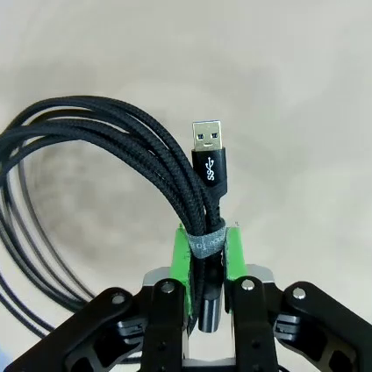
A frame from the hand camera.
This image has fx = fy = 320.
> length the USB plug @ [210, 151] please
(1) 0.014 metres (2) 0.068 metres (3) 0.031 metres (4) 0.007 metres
3
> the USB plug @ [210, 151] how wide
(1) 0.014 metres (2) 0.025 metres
1
